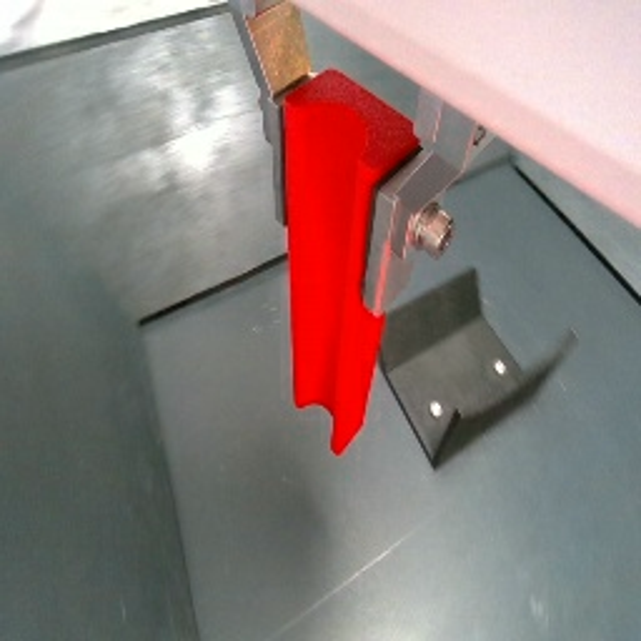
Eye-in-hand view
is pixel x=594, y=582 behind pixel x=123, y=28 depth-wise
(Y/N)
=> N.
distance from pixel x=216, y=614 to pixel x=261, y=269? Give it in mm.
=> 256
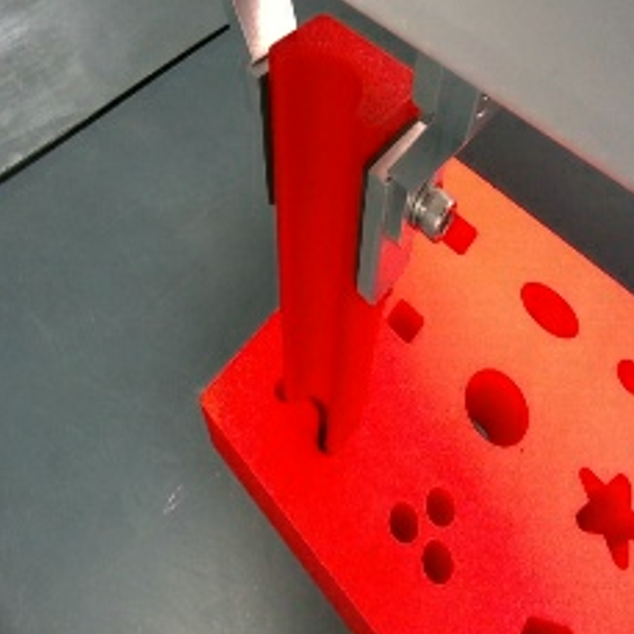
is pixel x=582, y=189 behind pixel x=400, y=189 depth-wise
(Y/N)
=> Y.
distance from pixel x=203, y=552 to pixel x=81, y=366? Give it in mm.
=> 131
